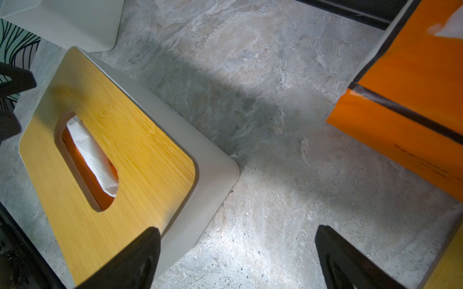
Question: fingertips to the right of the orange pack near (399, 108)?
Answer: No

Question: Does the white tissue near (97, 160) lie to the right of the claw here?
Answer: No

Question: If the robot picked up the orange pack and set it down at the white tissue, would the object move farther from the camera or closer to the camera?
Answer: Farther

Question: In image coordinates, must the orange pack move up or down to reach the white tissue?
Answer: Down

